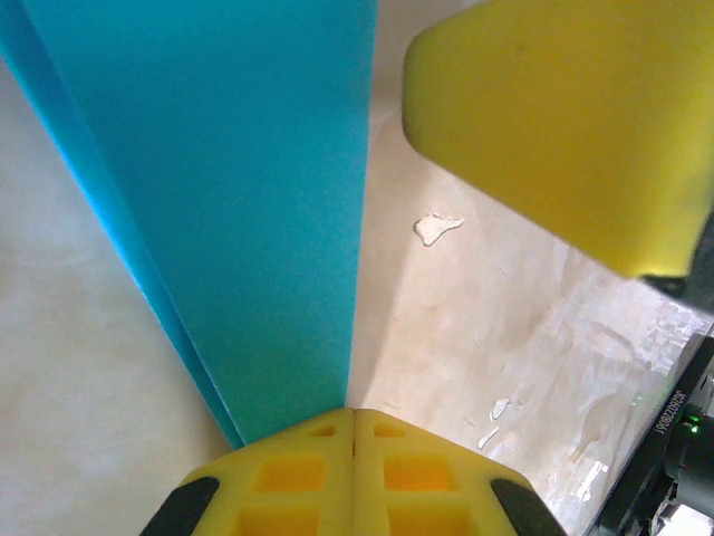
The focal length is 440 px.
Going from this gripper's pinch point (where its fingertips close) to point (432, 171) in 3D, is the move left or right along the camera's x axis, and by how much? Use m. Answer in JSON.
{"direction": "right", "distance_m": 0.017}

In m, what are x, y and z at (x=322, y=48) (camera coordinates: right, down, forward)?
(-0.004, -0.033, 0.064)

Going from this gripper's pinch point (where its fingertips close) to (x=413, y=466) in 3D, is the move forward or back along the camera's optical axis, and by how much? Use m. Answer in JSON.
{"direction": "back", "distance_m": 0.022}

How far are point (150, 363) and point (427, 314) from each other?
6.3 centimetres

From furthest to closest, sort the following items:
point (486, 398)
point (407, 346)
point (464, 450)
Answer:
point (486, 398) > point (407, 346) > point (464, 450)

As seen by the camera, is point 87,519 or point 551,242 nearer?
point 87,519

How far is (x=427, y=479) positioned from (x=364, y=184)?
0.05 meters

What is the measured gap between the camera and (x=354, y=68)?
0.227 feet

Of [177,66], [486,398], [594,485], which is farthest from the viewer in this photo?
[594,485]

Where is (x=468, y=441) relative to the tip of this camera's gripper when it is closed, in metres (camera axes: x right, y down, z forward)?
(0.035, 0.017, 0.038)

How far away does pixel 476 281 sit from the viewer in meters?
0.12

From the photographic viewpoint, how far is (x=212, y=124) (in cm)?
5.7

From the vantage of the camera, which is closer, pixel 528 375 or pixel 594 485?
pixel 528 375

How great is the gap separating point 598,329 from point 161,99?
0.615 feet

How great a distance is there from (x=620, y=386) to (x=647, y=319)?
3.9cm

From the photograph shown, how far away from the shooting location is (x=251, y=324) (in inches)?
2.75

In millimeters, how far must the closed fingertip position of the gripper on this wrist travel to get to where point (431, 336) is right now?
30

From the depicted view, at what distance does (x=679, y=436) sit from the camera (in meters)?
0.29

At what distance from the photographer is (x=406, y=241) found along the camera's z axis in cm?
9.5

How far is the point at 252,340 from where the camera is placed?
0.232 feet

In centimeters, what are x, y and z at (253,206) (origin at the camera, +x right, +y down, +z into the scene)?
(-1.4, -1.0, 6.4)

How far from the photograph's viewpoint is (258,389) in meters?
0.07

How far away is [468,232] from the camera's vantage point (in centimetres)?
10.9

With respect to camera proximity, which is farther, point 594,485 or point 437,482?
point 594,485

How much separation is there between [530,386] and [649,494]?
21.5 cm

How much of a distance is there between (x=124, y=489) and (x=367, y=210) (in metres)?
0.06

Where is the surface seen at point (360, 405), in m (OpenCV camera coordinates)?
(0.002, 0.030, 0.097)
